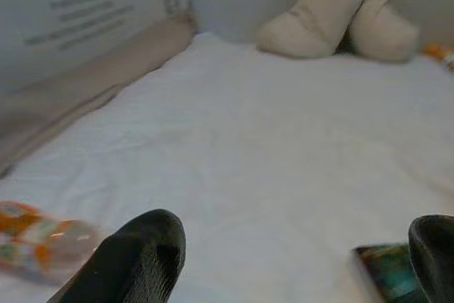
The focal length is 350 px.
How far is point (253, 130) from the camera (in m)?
0.594
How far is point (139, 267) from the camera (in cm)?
7.0
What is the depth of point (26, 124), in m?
0.530
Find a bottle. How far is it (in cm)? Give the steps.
Pixel: (39, 237)
Edge pixels: (29, 279), (48, 215)
Apparent size = sqrt((48 - 29)^2 + (279 - 215)^2) = 67 px
True size: about 5.7 cm
Distance = focal length * true size / apparent size = 350 * 5.7 / 67 = 29.8 cm
